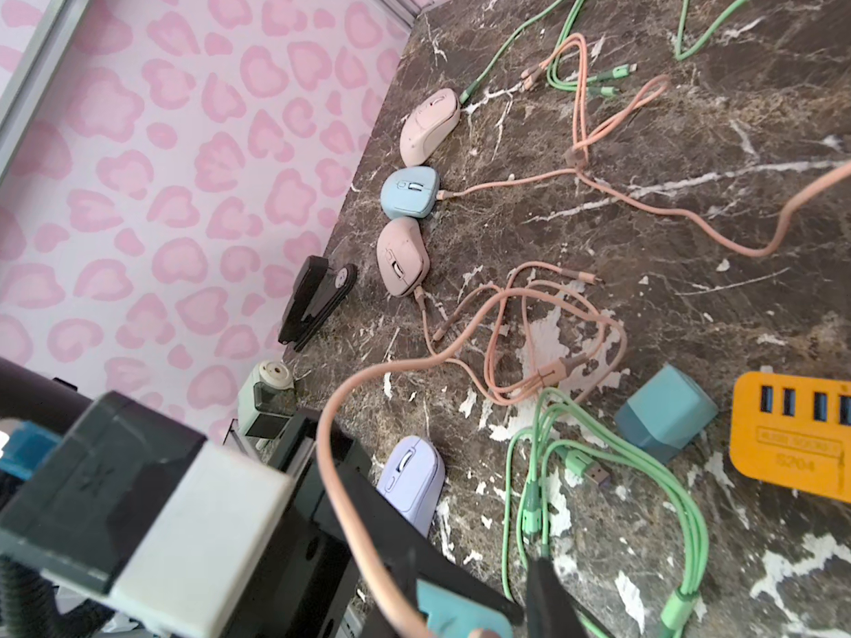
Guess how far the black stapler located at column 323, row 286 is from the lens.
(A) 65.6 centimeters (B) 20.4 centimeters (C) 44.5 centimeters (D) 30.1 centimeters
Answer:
A
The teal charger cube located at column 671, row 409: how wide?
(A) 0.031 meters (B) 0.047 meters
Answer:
B
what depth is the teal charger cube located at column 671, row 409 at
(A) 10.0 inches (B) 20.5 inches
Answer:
A
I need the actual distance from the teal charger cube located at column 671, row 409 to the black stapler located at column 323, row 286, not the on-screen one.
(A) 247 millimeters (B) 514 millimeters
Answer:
B
